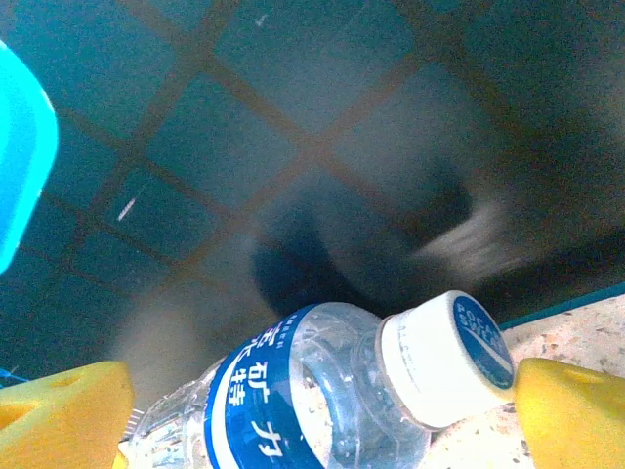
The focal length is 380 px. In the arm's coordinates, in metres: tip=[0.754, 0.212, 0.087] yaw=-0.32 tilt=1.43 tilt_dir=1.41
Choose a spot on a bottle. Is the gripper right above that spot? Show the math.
Bottle: at (339, 386)
Going straight down, the gripper lands at: (319, 380)
Gap right in the image ≈ 0.004 m
Gap up in the image ≈ -0.002 m
Image right, in the arm's axes = (cos(yaw), sin(yaw)) = (cos(-0.32), sin(-0.32)) = (0.949, -0.315)
Image up, in the arm's axes = (-sin(yaw), cos(yaw)) = (0.315, 0.949)
Move = gap right · image right + gap up · image up = 0.004 · (0.949, -0.315) + (-0.002) · (0.315, 0.949) = (0.003, -0.003) m
Target = tip + move = (0.754, 0.212) + (0.003, -0.003) = (0.757, 0.209) m
Distance to move = √(0.003² + (-0.003)²) = 0.004 m
Lined up (within 0.02 m)? 0.004 < 0.02, so yes
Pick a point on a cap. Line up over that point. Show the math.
Cap: at (443, 356)
Going straight down, the gripper lands at: (319, 380)
Gap right in the image ≈ 0.027 m
Gap up in the image ≈ -0.003 m
Image right, in the arm's axes = (cos(yaw), sin(yaw)) = (cos(-0.32), sin(-0.32)) = (0.949, -0.315)
Image up, in the arm's axes = (-sin(yaw), cos(yaw)) = (0.315, 0.949)
Move = gap right · image right + gap up · image up = 0.027 · (0.949, -0.315) + (-0.003) · (0.315, 0.949) = (0.025, -0.011) m
Target = tip + move = (0.754, 0.212) + (0.025, -0.011) = (0.779, 0.201) m
Distance to move = √(0.025² + (-0.011)²) = 0.027 m
Lined up before moving (within 0.02 m)? 0.027 ≥ 0.02, so no
